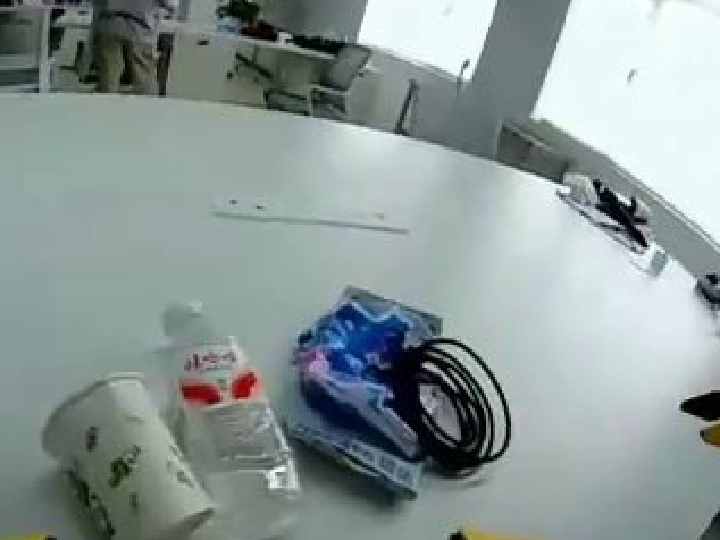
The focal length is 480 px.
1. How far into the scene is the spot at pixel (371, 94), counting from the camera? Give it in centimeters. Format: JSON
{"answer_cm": 368.7}
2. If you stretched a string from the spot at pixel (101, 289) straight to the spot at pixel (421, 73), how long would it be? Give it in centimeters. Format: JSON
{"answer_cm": 381.2}
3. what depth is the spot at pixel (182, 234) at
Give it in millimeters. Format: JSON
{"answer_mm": 493}
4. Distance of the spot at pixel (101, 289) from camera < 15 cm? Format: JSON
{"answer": false}
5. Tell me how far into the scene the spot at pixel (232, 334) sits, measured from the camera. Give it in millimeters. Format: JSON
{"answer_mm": 384}
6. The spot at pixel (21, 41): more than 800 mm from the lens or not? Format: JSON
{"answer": true}
